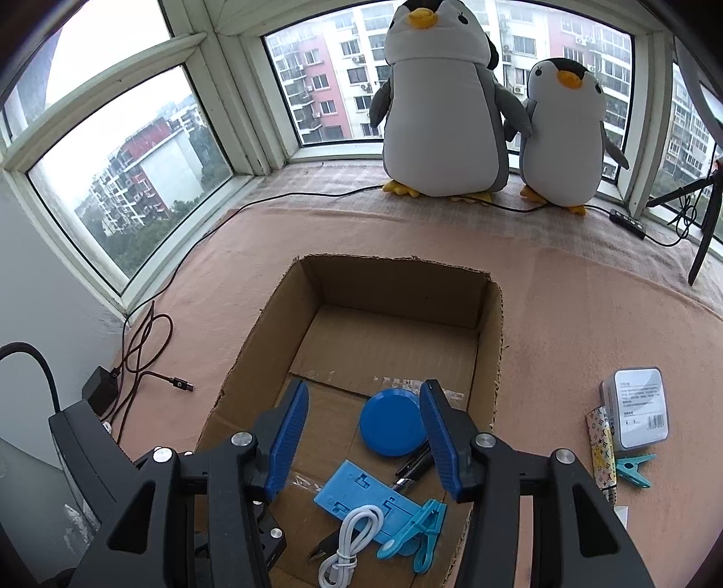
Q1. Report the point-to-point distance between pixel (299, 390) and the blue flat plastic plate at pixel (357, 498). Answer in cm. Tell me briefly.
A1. 9.8cm or so.

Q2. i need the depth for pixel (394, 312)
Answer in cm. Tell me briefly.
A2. Roughly 24.8cm.

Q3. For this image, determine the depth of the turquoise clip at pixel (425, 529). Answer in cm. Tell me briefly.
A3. Looks like 12.8cm.

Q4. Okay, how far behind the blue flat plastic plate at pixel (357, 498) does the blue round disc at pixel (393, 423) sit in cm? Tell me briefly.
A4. About 3.3cm.

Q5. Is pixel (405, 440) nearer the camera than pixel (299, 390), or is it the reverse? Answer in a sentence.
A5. That's pixel (299, 390).

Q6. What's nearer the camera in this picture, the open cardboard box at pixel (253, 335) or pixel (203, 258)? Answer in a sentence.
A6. The open cardboard box at pixel (253, 335) is the nearer one.

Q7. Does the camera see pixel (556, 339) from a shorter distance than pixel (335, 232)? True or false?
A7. true

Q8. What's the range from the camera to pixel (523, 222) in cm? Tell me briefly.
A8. 29.9cm.

